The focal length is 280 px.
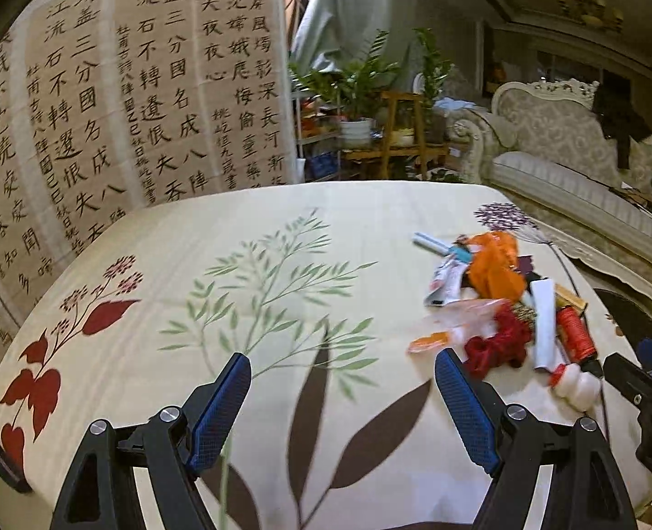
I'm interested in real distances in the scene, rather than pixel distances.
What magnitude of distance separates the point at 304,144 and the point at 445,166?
1749 mm

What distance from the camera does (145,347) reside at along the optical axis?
0.664 feet

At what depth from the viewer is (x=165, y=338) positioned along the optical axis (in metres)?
0.210

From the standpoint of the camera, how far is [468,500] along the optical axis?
96 mm

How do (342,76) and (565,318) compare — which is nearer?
(565,318)

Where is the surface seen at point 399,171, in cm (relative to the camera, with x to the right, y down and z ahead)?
(37.2, -48.8, 136.4)

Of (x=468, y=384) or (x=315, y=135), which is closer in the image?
(x=468, y=384)

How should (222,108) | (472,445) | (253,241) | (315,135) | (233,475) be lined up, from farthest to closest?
(315,135)
(222,108)
(253,241)
(233,475)
(472,445)

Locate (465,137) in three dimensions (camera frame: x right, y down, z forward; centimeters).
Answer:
(82.1, -78.1, 140.6)

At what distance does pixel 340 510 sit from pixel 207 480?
0.258 feet

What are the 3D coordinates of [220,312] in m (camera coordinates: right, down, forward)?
(-0.094, 0.041, 0.233)

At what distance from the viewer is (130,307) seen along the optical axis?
245 mm

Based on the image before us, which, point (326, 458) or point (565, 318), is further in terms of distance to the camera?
point (565, 318)

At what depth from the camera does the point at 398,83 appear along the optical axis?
1.439 metres

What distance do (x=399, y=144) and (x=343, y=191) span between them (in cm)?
94.6

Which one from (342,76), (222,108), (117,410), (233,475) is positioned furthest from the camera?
(342,76)

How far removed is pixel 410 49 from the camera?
1.318 meters

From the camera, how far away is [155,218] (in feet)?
1.436

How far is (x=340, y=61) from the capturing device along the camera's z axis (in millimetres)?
1137

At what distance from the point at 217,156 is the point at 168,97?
289 millimetres

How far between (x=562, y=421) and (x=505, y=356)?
0.232ft

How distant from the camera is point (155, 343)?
0.205 m

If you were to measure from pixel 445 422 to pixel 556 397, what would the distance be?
0.303ft
